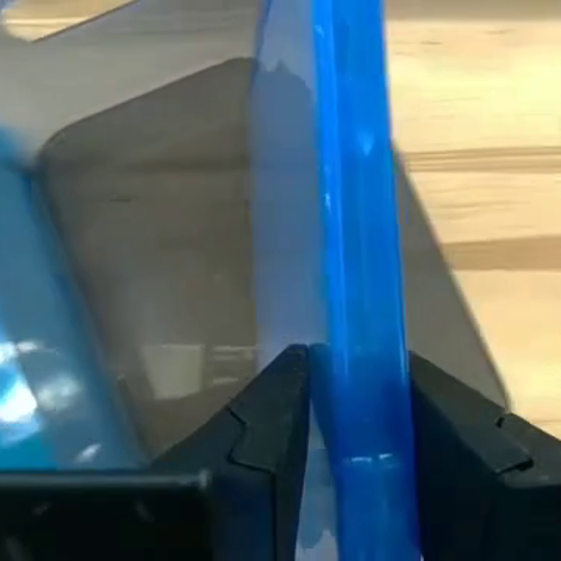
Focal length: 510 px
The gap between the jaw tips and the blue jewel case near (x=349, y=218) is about 4 centimeters.
